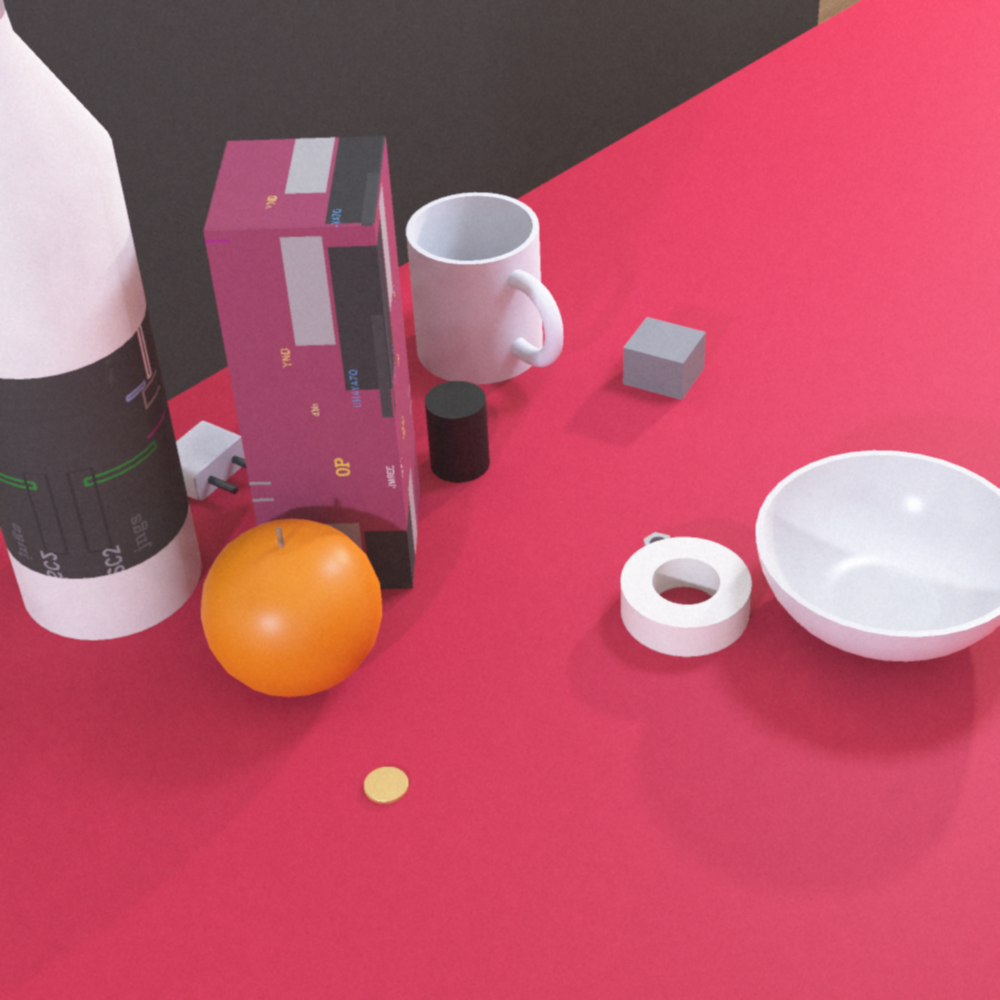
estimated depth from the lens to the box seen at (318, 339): 74.1 cm
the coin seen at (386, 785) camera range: 74.5 cm
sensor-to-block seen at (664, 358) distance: 93.0 cm
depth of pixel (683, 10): 167.5 cm
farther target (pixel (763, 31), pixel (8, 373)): pixel (763, 31)
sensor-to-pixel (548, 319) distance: 90.8 cm
